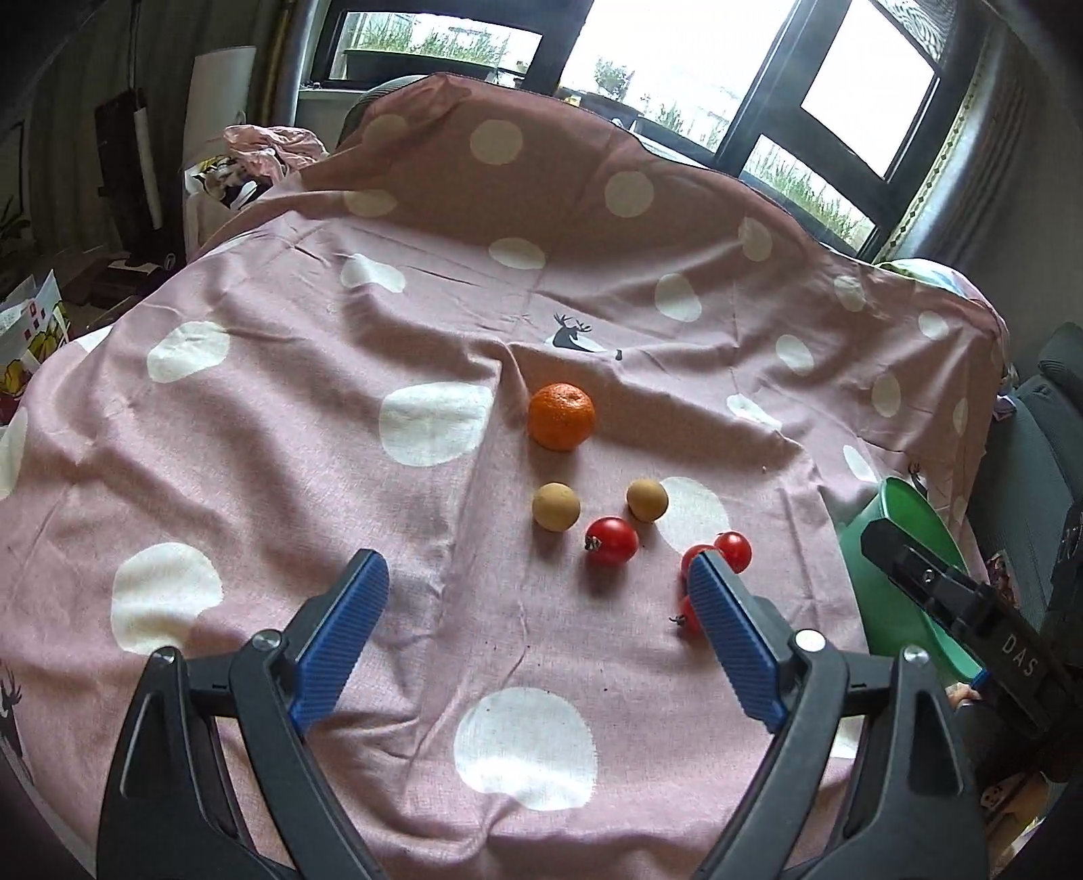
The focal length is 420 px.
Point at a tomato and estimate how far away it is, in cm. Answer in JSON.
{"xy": [610, 539], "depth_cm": 21.6}
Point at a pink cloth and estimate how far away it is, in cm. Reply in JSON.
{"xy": [321, 392], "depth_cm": 22.5}
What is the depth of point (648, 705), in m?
0.175
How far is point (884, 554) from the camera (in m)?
0.120
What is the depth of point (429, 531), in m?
0.175
